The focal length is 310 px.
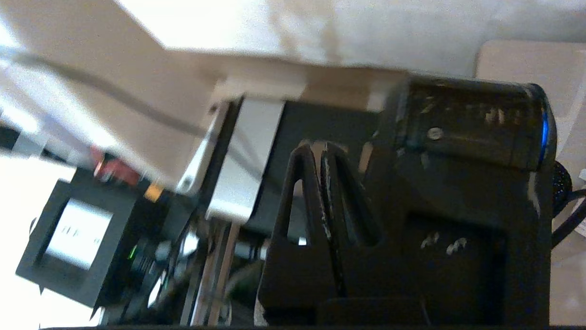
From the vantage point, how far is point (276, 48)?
69.1 cm

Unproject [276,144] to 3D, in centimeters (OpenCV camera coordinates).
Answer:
(-2.0, -2.4, 36.9)

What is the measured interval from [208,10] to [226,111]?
36.5 centimetres

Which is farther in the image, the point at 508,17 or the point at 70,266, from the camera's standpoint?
the point at 508,17

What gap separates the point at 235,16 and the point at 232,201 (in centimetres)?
44.0

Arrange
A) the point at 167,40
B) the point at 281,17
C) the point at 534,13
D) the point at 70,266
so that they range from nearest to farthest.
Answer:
the point at 70,266, the point at 534,13, the point at 281,17, the point at 167,40

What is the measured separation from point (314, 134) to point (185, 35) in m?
0.563

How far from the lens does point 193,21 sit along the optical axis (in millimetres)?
691

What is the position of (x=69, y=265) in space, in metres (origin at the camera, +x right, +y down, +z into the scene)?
(-0.265, 0.118, 0.363)

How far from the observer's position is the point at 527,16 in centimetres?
45.0

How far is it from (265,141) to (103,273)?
23.7cm

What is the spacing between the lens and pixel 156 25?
0.753 meters

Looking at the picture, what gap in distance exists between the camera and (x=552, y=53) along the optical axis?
16.87 inches

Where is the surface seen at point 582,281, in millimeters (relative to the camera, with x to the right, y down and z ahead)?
(353, 142, 367)

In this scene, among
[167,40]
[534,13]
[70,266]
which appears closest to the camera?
[70,266]

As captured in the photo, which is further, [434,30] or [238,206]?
[434,30]

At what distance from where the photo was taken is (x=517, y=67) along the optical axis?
436 mm

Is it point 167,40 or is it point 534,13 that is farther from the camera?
point 167,40

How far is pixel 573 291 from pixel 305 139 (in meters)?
0.378

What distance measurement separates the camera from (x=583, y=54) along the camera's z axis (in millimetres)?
414

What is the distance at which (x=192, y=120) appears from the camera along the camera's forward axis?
1.273 ft

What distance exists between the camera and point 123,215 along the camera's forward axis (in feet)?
1.173

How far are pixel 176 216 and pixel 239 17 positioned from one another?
0.441m
